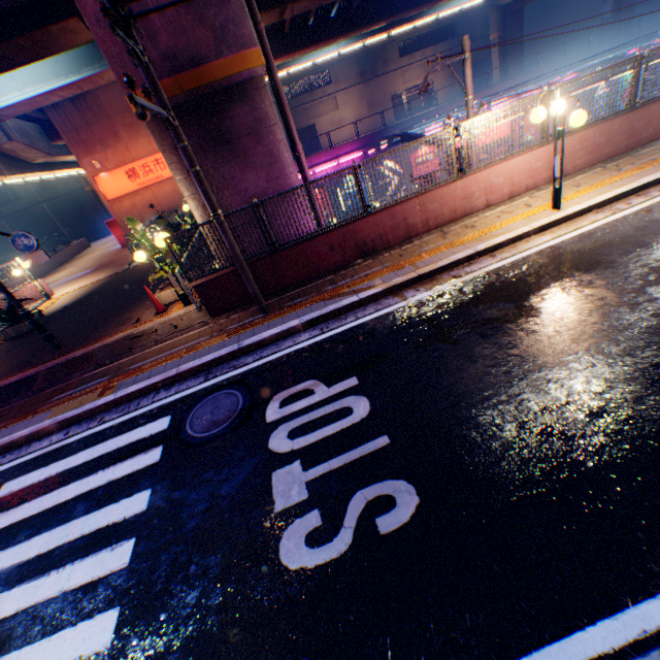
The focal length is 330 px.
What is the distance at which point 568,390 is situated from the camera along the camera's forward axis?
13.1ft

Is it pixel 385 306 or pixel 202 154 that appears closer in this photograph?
pixel 385 306

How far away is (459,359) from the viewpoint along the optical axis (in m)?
4.98

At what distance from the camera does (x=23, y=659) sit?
3.40 meters

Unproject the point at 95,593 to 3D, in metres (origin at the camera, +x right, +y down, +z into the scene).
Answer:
(-2.66, 2.98, 3.74)

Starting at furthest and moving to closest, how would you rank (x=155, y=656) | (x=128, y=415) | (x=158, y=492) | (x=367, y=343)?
(x=128, y=415), (x=367, y=343), (x=158, y=492), (x=155, y=656)

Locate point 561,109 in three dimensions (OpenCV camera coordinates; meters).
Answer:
(4.78, -4.55, 6.82)

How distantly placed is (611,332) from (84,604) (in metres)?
7.28

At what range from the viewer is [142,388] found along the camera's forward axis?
271 inches

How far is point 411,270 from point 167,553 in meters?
6.48

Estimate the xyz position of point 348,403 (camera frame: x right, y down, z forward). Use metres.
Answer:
(0.27, 1.10, 4.94)

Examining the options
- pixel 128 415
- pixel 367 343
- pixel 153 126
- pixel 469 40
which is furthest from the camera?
pixel 469 40

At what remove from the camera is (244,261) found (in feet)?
24.1

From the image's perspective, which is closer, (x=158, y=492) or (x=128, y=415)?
(x=158, y=492)

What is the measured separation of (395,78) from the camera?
44719mm

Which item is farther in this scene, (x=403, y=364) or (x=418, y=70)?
(x=418, y=70)

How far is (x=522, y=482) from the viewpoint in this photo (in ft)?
10.8

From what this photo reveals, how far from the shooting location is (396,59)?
43719 millimetres

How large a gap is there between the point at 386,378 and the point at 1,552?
237 inches

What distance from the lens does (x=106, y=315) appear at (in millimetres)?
11453

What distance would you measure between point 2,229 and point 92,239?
10499 mm

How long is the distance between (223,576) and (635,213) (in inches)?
377

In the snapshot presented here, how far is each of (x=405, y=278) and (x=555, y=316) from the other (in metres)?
2.90
